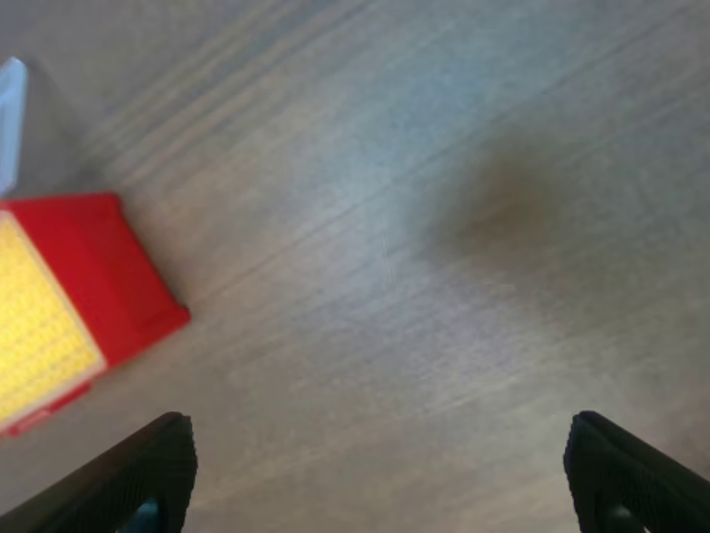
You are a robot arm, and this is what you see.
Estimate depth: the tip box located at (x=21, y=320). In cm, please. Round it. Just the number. 22
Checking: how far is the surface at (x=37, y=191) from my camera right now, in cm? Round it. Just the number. 28
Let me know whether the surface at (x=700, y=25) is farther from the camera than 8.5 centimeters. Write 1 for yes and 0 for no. 1
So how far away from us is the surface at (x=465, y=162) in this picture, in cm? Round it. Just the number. 21
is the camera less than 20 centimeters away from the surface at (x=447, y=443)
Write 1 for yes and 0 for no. 0
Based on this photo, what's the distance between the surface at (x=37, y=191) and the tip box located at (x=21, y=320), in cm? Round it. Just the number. 9
